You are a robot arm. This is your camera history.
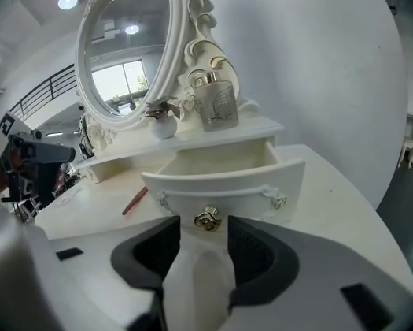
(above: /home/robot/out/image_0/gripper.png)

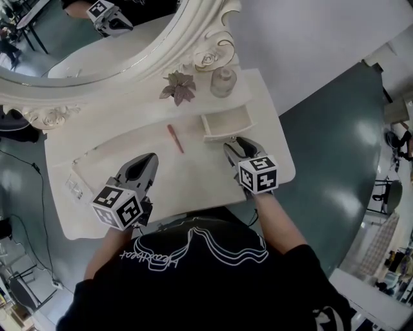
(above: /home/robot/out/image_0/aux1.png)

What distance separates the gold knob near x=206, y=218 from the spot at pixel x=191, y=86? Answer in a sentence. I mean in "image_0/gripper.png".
Between the gold knob near x=206, y=218 and the spot at pixel x=191, y=86, the distance is 25.0 centimetres.
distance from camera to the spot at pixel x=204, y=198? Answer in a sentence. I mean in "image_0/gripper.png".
The distance from the camera to the spot at pixel x=204, y=198 is 10.4 centimetres.
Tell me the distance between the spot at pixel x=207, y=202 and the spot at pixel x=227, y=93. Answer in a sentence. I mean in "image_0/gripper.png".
The spot at pixel x=207, y=202 and the spot at pixel x=227, y=93 sit about 15.8 centimetres from each other.
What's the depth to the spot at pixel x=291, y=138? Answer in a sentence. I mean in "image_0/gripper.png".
The estimated depth of the spot at pixel x=291, y=138 from the camera is 40.1 centimetres.
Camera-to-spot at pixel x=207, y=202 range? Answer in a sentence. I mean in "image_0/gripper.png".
Seen from the camera, the spot at pixel x=207, y=202 lies at a depth of 10.4 centimetres.
